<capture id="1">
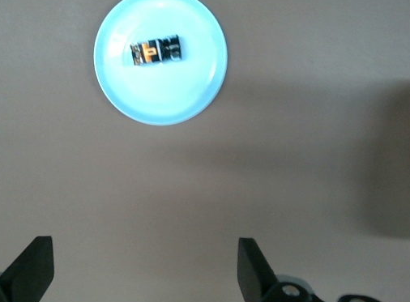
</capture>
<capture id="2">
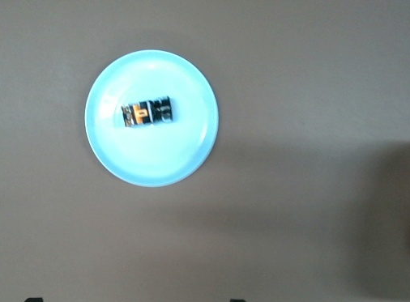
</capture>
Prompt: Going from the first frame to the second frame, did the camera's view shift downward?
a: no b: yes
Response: a

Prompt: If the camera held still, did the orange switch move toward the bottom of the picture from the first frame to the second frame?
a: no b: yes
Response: b

